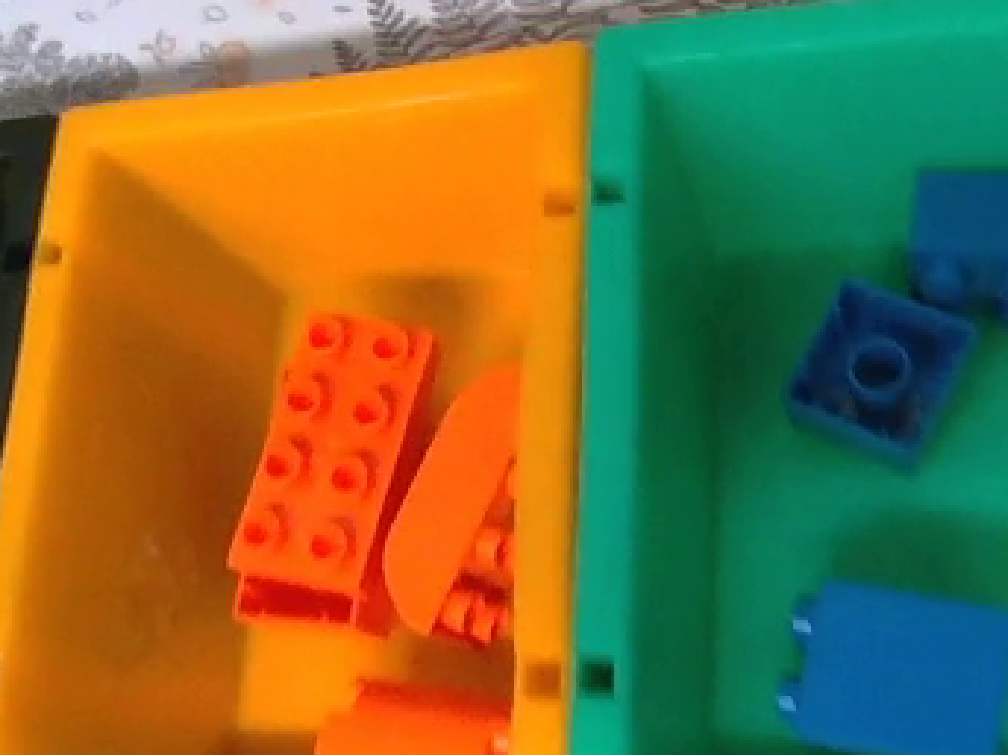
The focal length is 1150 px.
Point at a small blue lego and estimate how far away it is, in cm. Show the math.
Location: (985, 230)
Edges: (988, 174), (988, 306)
Apparent span = 306 - 174 = 132 px
Physical span ≈ 2.9 cm
Depth = focal length × physical span / apparent span = 1150 × 2.9 / 132 = 25.3 cm
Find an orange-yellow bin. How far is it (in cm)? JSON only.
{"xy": [139, 730], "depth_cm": 25.1}
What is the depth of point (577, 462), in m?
0.201
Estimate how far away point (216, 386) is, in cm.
28.3
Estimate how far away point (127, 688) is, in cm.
24.7
